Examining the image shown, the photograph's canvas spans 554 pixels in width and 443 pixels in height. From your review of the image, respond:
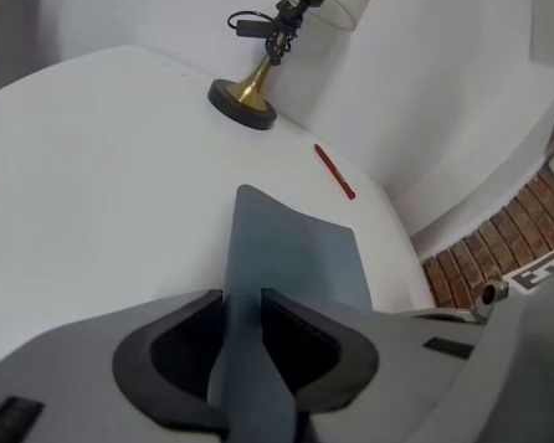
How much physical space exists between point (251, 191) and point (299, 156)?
199mm

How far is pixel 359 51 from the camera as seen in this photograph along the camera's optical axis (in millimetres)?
298

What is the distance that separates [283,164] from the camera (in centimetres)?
27.1

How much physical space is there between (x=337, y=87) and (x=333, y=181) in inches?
9.04

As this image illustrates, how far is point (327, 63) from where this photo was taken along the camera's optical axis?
32.1cm

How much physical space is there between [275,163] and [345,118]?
297 mm

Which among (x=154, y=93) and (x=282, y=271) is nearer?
(x=282, y=271)

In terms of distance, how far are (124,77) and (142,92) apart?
1.99 inches

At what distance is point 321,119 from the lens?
423mm

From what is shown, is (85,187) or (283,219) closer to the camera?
(85,187)

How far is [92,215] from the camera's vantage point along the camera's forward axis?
85 millimetres

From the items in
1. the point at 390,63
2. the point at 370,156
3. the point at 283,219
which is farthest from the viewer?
the point at 370,156

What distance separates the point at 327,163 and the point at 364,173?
0.239m

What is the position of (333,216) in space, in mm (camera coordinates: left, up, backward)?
(-82, 6, -274)

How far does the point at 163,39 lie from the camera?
235mm

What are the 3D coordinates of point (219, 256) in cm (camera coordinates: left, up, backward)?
(4.1, -2.6, -13.2)

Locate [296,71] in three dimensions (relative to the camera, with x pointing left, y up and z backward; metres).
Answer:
(-0.054, 0.320, -0.331)

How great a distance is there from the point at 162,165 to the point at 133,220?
0.061 m

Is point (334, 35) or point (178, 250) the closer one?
point (178, 250)

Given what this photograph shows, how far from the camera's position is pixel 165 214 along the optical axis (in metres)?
0.121

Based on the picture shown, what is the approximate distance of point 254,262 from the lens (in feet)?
0.426

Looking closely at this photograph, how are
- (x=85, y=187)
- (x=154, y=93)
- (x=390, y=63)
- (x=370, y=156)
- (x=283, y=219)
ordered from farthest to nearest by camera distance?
(x=370, y=156) → (x=390, y=63) → (x=154, y=93) → (x=283, y=219) → (x=85, y=187)

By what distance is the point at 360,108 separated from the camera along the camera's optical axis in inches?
15.82
